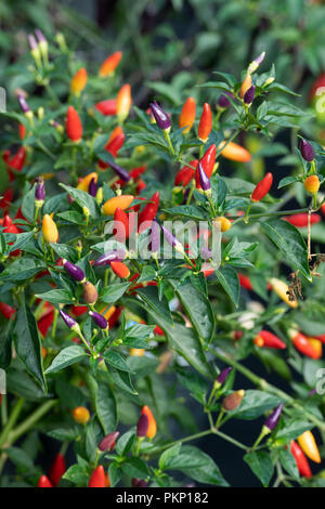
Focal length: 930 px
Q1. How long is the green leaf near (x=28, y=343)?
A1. Estimated 4.9 cm.

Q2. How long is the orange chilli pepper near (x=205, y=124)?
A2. Estimated 2.1 cm.

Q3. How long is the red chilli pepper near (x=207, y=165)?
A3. Estimated 2.5 cm.

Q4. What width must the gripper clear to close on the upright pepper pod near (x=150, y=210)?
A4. I'd say 0.8 cm.

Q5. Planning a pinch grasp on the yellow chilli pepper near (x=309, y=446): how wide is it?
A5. I'd put it at 0.9 cm.

